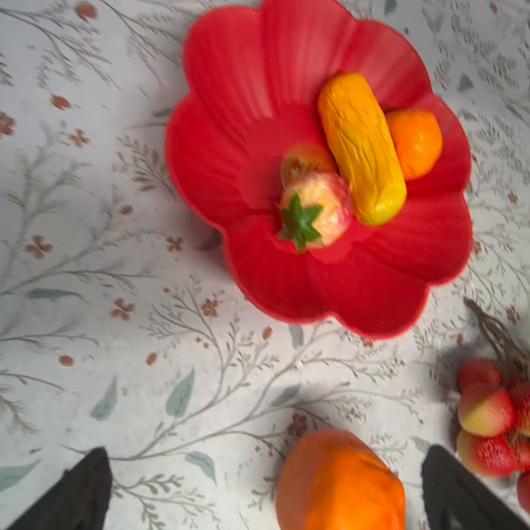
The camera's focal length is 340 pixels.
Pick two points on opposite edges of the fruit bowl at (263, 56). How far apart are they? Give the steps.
Real size ≈ 24.4 cm
Edges: (223, 7), (421, 314)
Apparent size = √((421 − 223)² + (314 − 7)²) = 365 px
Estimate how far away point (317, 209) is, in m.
0.231
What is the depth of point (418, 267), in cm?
27.3
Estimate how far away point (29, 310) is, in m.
0.206
